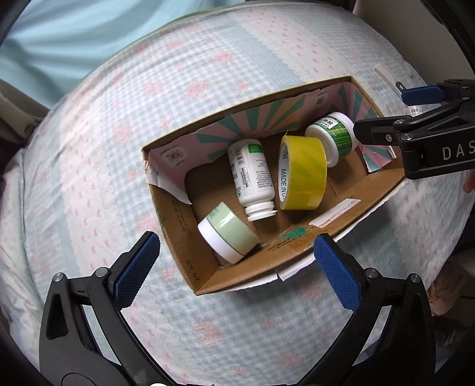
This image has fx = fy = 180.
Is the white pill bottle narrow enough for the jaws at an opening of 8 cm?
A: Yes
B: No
A: Yes
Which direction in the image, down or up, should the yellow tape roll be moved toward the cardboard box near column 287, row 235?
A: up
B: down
B: down
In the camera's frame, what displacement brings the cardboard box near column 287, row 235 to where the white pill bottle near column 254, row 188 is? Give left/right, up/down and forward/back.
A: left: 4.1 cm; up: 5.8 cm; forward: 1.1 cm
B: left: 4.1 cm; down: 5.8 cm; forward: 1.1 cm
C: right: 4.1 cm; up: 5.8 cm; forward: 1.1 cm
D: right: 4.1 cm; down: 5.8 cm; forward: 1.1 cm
A: left: 4.1 cm; up: 5.8 cm; forward: 1.1 cm
